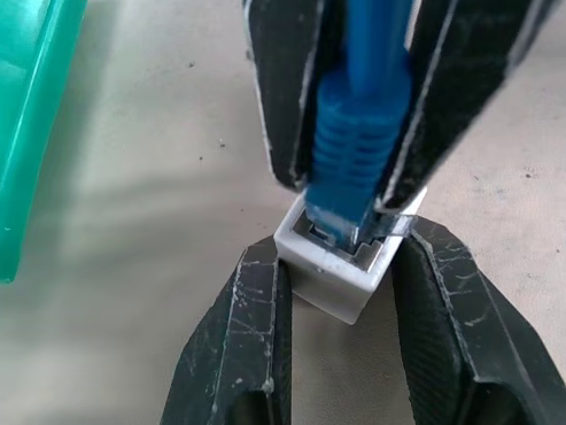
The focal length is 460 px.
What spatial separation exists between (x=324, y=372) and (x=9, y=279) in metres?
0.071

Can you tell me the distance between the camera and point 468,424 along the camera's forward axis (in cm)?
5.9

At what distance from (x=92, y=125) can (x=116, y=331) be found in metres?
0.060

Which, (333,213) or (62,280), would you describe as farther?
(62,280)

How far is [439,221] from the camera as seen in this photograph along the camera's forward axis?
0.342ft

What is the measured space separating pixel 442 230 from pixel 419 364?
2.5cm

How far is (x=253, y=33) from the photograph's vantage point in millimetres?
52

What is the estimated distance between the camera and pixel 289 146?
0.055 m

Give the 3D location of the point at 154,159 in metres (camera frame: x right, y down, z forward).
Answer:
(-0.034, -0.014, 0.120)

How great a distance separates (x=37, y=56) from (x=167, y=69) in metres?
0.034

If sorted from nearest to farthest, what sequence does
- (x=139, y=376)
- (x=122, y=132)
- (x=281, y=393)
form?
1. (x=281, y=393)
2. (x=139, y=376)
3. (x=122, y=132)

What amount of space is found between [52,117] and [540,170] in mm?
117

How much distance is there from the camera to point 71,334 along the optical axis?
103 mm

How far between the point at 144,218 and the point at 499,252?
0.084m

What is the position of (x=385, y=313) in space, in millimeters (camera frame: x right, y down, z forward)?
(22, 22, 97)

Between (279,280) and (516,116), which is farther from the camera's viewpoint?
(516,116)

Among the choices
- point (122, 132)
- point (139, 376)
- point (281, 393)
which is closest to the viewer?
point (281, 393)

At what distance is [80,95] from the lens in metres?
0.134

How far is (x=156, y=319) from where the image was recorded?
101 millimetres

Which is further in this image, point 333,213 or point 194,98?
point 194,98

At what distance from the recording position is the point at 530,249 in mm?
98

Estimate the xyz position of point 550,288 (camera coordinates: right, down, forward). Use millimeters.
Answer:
(57, 16, 95)

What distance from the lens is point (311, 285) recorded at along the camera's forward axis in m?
0.086
